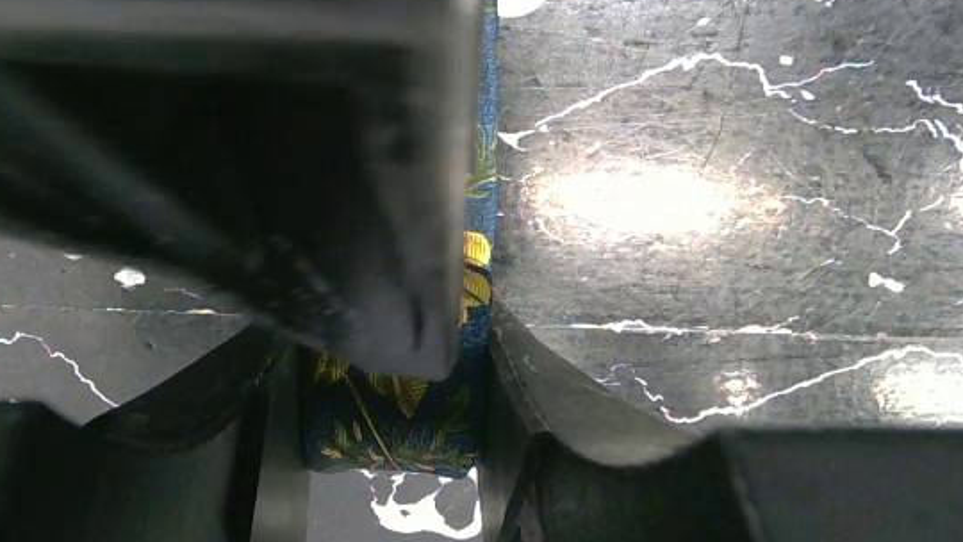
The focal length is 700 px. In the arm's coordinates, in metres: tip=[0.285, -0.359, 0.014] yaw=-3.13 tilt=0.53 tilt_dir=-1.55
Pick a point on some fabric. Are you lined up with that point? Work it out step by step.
Fabric: pixel (364, 419)
Going straight down, the gripper lands at: (400, 298)
Gap right in the picture ~ -0.005 m
Gap up in the picture ~ -0.005 m
Picture right, in the arm's axes = (cos(yaw), sin(yaw)) = (cos(-3.13), sin(-3.13)) = (-1.000, -0.012)
Picture up, in the arm's axes = (-sin(yaw), cos(yaw)) = (0.012, -1.000)
Move = gap right * picture right + gap up * picture up = -0.005 * (-1.000, -0.012) + (-0.005) * (0.012, -1.000) = (0.005, 0.005) m
Target = tip + move = (0.285, -0.359) + (0.005, 0.005) = (0.290, -0.354) m
Distance to move = sqrt(0.005**2 + 0.005**2) = 0.007 m
Lined up (within 0.02 m)? 0.007 < 0.02, so yes
